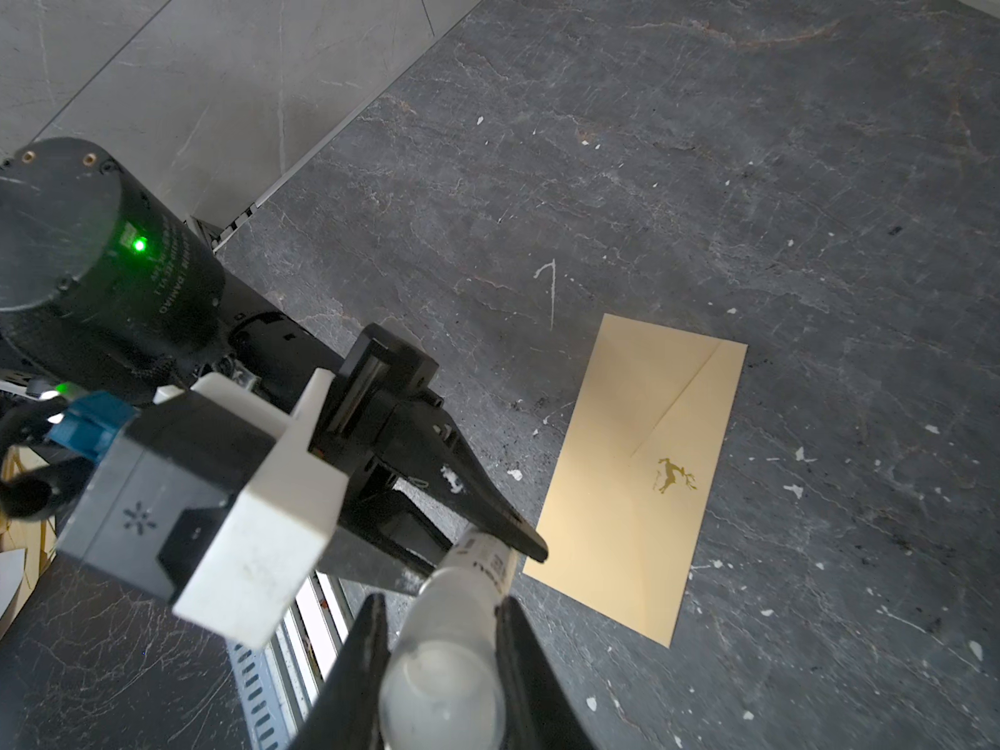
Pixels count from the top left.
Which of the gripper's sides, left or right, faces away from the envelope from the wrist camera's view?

Left.

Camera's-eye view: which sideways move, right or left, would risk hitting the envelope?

Right.

